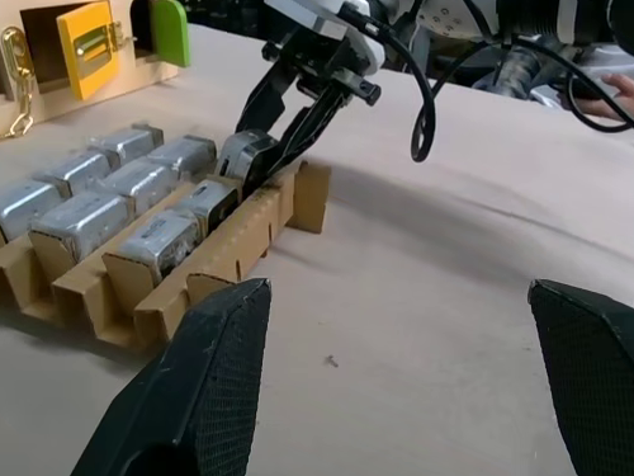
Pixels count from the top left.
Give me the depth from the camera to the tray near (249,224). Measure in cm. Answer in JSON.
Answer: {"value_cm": 30}
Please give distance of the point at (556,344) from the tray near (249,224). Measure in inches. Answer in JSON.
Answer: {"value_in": 9}
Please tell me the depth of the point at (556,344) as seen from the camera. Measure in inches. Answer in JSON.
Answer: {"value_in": 4}
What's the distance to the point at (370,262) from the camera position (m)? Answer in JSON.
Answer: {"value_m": 0.33}
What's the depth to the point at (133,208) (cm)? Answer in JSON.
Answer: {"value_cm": 29}
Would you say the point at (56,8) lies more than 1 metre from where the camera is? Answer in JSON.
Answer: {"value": false}
